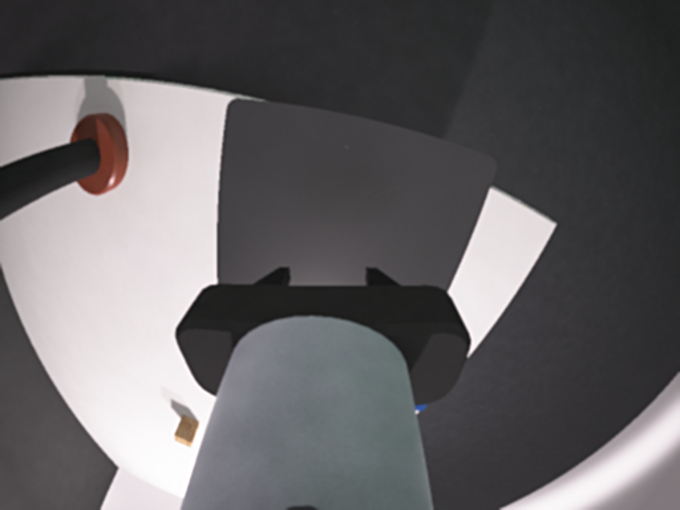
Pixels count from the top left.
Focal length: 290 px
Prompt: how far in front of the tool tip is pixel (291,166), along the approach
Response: It's 8.6 cm.

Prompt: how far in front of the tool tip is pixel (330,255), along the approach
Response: It's 8.5 cm.

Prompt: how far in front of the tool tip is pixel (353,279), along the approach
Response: It's 8.4 cm.

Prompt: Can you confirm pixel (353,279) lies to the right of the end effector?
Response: Yes

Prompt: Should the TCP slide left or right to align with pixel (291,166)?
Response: It's left for pixel (291,166).

